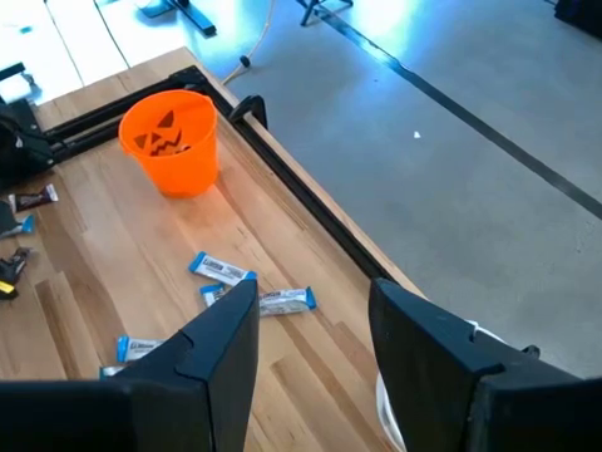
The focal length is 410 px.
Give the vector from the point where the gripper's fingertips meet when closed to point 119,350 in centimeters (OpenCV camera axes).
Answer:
(-23.8, 14.2, 39.9)

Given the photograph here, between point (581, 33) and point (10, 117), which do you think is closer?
point (10, 117)

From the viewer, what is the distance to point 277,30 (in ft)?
8.12

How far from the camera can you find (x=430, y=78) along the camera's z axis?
2.20 m

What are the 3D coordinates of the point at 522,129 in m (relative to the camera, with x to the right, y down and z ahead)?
(1.052, -0.457, 1.977)

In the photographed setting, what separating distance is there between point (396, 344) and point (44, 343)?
0.59 m

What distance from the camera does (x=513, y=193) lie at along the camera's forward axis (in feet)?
5.79

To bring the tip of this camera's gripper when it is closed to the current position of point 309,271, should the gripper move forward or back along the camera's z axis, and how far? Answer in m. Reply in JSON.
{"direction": "forward", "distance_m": 0.481}

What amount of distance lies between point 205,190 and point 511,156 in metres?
1.67

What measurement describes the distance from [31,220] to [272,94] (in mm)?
1682

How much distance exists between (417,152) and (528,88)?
784 millimetres

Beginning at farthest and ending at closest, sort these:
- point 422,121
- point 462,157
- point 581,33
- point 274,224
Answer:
point 581,33
point 422,121
point 462,157
point 274,224

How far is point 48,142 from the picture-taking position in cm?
71.4

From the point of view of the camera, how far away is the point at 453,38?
240.6 centimetres

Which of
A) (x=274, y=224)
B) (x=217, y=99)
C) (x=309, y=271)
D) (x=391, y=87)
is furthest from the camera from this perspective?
(x=391, y=87)

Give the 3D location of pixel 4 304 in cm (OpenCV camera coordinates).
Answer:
(-42.6, 11.3, 55.9)

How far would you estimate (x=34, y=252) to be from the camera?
23.84 inches

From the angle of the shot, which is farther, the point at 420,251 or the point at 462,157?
the point at 462,157

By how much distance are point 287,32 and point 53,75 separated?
1.39 m

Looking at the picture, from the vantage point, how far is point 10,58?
2314mm

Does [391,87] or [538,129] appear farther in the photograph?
[391,87]

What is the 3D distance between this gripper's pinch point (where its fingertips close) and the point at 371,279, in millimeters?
484

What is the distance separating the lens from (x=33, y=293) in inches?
22.39

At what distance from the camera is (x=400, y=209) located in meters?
1.73

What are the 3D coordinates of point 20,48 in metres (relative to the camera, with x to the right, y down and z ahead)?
(-1.708, -1.081, 2.369)

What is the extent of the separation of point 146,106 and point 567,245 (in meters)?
1.64

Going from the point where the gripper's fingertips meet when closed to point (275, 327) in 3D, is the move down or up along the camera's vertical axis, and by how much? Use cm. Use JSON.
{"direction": "down", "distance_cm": 11.7}
